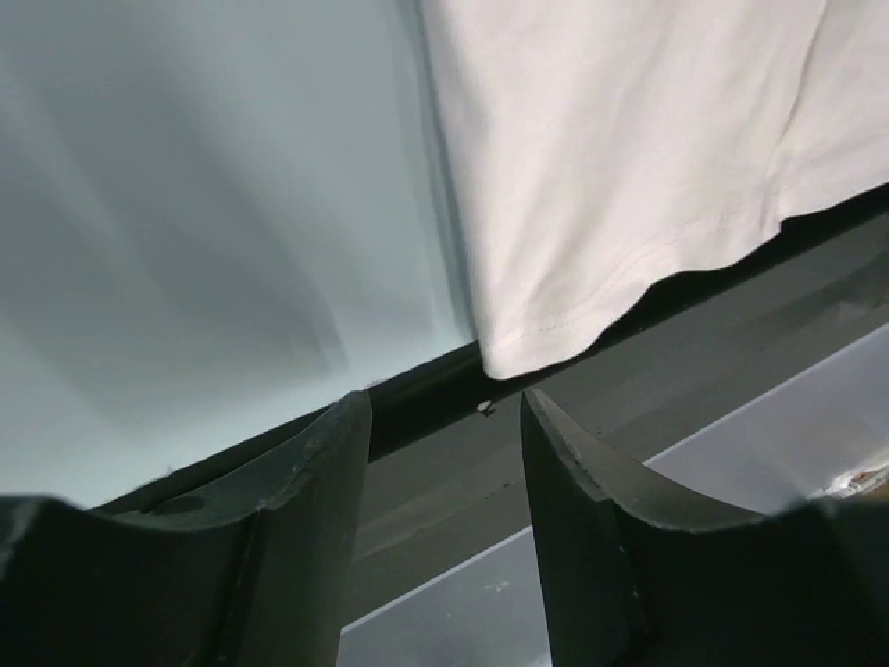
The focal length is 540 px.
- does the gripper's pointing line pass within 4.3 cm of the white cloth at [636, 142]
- No
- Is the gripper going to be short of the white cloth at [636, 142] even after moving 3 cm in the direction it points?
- Yes
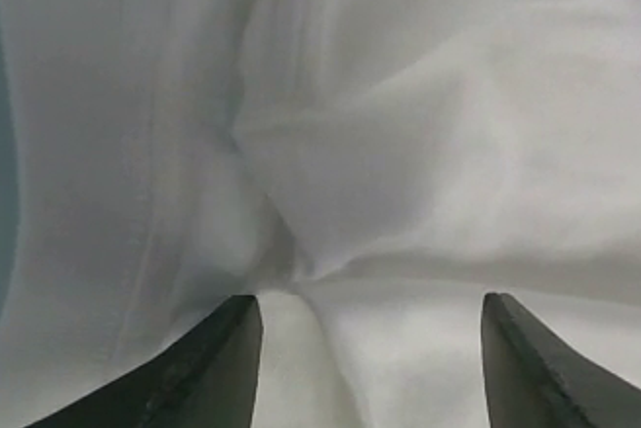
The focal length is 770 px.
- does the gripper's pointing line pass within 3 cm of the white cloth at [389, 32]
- No
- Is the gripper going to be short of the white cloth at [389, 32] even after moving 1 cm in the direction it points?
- Yes
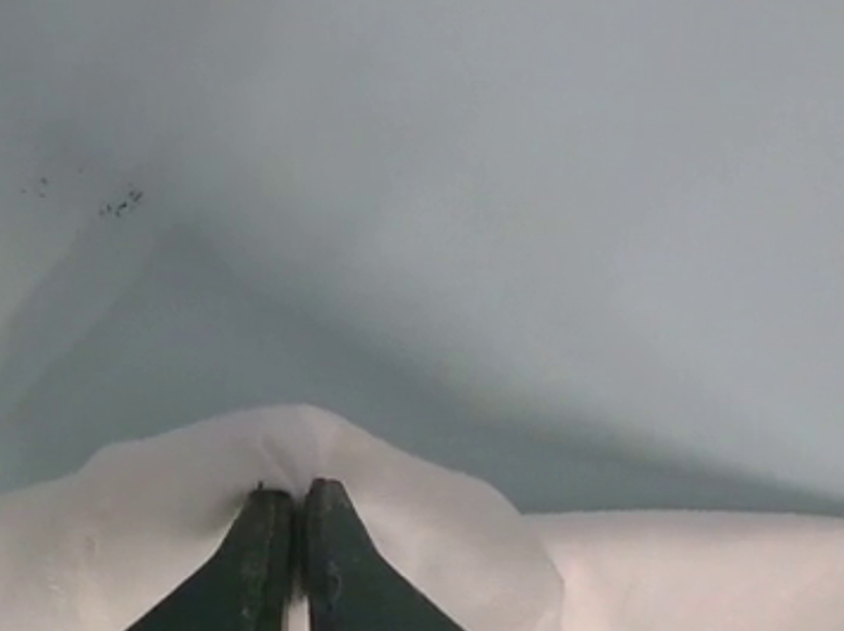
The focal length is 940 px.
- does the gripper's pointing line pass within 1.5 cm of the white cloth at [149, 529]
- No
